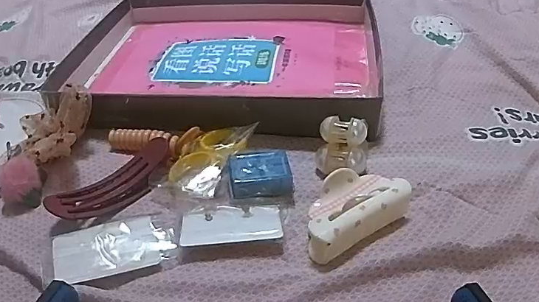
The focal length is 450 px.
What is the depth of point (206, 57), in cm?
46.6
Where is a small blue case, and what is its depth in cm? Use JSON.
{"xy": [263, 171], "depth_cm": 30.8}
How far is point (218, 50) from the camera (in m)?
0.48
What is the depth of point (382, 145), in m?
0.35
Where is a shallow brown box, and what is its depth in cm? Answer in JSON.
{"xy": [160, 112], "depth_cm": 36.8}
